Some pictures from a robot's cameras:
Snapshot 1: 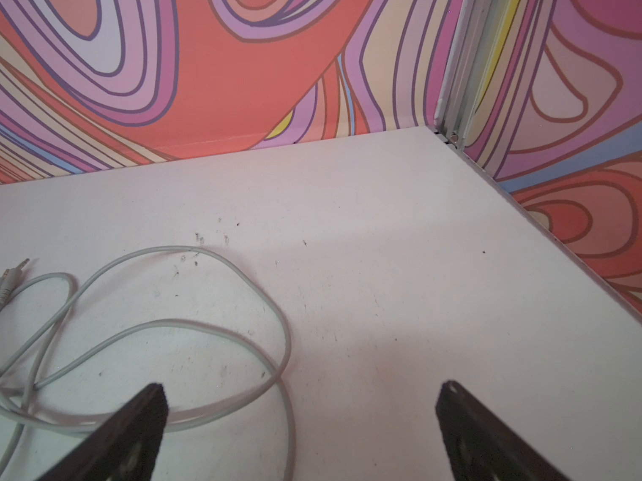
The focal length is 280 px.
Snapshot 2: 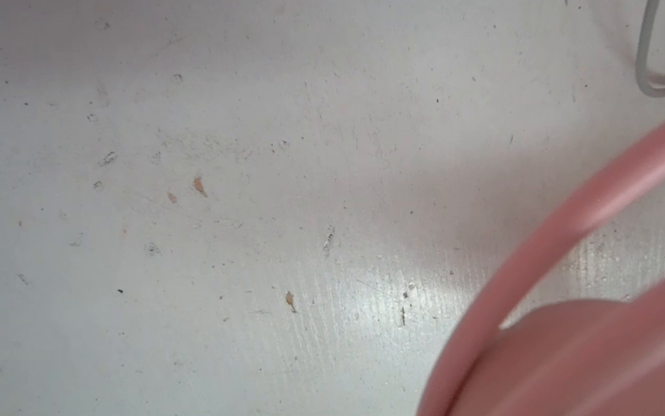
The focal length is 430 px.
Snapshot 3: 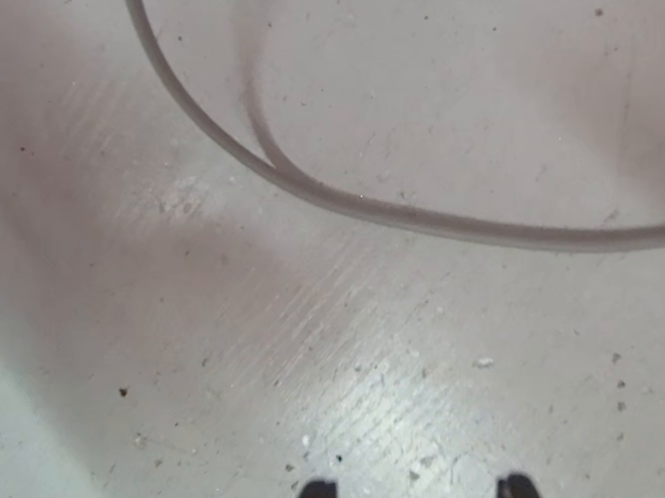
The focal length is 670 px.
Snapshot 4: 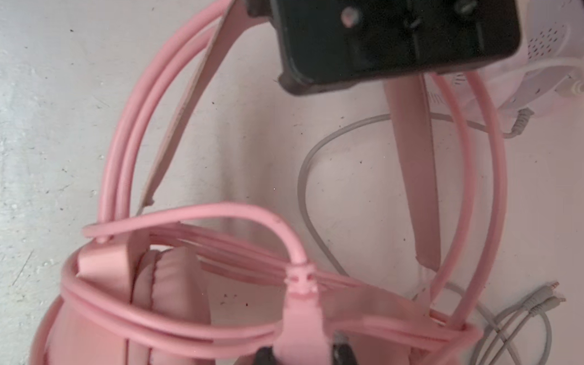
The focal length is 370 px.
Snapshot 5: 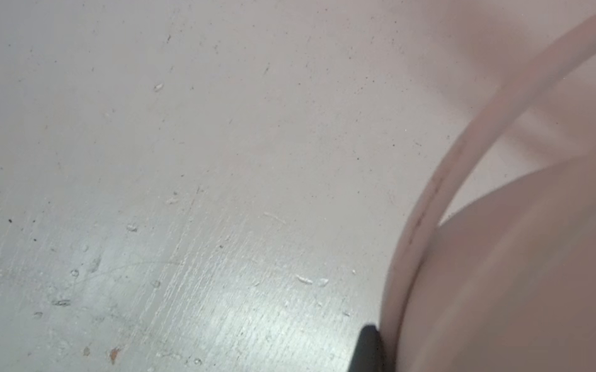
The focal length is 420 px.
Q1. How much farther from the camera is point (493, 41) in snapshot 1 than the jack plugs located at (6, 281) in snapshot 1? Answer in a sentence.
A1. Subtracting the depth of the jack plugs located at (6, 281) in snapshot 1 from that of point (493, 41) in snapshot 1 gives 13.7 centimeters.

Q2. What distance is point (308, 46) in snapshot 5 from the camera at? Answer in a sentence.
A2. The distance from the camera to point (308, 46) in snapshot 5 is 20.0 centimeters.

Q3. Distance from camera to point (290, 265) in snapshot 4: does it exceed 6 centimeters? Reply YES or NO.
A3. YES

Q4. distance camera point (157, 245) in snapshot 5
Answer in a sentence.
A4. Seen from the camera, point (157, 245) in snapshot 5 lies at a depth of 23.3 centimeters.

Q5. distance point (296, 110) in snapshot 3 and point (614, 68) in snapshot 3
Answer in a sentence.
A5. The estimated distance from point (614, 68) in snapshot 3 to point (296, 110) in snapshot 3 is 8.6 centimeters.

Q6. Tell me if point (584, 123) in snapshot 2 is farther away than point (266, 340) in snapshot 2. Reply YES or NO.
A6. NO

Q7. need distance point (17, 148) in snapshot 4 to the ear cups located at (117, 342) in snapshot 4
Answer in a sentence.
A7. Measured in 3D, the distance from point (17, 148) in snapshot 4 to the ear cups located at (117, 342) in snapshot 4 is 17.2 centimeters.

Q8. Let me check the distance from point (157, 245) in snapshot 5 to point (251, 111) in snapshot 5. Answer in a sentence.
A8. distance from point (157, 245) in snapshot 5 to point (251, 111) in snapshot 5 is roughly 7.7 centimeters

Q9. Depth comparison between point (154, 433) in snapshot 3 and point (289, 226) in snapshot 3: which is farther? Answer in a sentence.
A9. Of the two, point (154, 433) in snapshot 3 and point (289, 226) in snapshot 3, the farther is point (154, 433) in snapshot 3.

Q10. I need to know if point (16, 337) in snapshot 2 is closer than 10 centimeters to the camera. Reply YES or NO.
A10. NO

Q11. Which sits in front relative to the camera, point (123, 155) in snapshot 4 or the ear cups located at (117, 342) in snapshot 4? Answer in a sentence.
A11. In the comparison between point (123, 155) in snapshot 4 and the ear cups located at (117, 342) in snapshot 4, the closer to the camera is the ear cups located at (117, 342) in snapshot 4.

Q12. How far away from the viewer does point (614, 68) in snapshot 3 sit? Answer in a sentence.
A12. The z-distance from the camera to point (614, 68) in snapshot 3 is 15.1 centimeters.

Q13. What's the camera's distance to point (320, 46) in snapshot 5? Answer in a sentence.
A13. From the lens, point (320, 46) in snapshot 5 is about 20.0 centimeters away.

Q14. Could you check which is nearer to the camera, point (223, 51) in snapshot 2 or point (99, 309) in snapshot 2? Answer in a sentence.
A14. Of point (223, 51) in snapshot 2 and point (99, 309) in snapshot 2, the one in front from the camera's view is point (223, 51) in snapshot 2.

